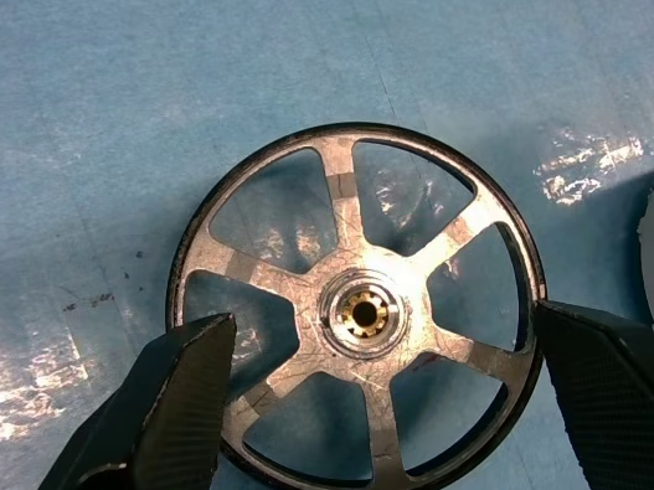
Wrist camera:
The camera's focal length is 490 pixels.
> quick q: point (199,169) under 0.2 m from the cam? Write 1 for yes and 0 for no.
1
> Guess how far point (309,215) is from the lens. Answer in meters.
0.134 m
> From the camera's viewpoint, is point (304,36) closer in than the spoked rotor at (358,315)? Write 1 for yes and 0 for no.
0
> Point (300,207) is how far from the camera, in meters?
0.133 m
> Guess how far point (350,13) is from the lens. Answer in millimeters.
144 mm
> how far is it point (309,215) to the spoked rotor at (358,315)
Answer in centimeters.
3.5 cm
